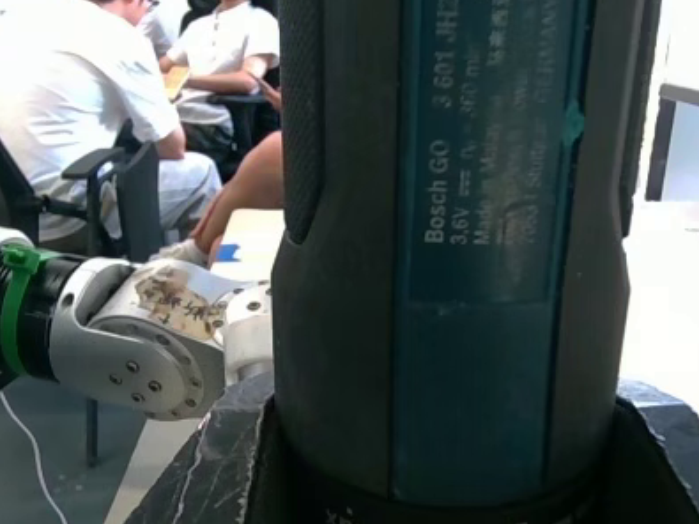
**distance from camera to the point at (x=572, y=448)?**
6.8 cm

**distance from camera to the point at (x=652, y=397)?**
7.5 cm

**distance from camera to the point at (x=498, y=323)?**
6.2 cm

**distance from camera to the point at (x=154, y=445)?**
33.4 cm

